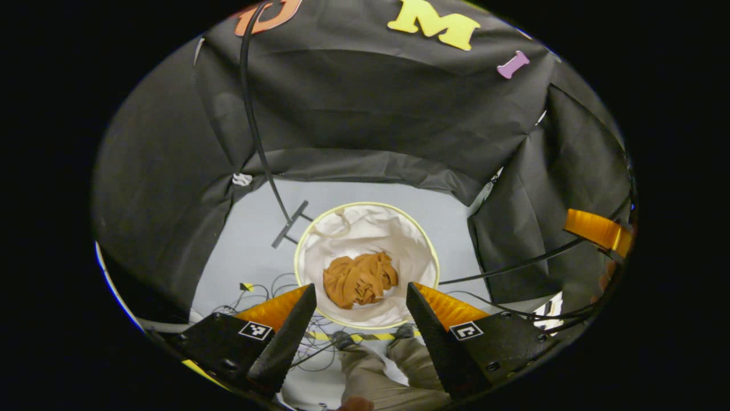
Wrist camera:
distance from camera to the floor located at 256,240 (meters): 0.82
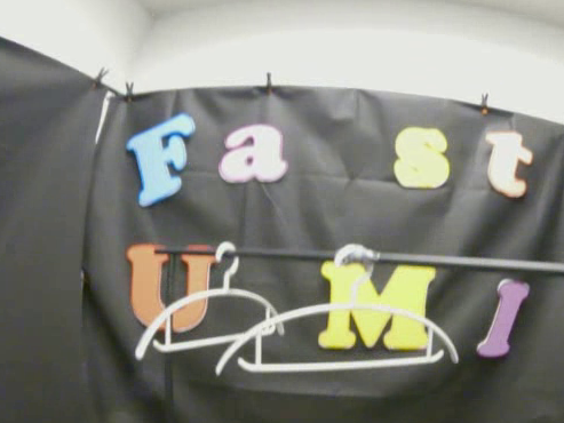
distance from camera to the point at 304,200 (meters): 1.04
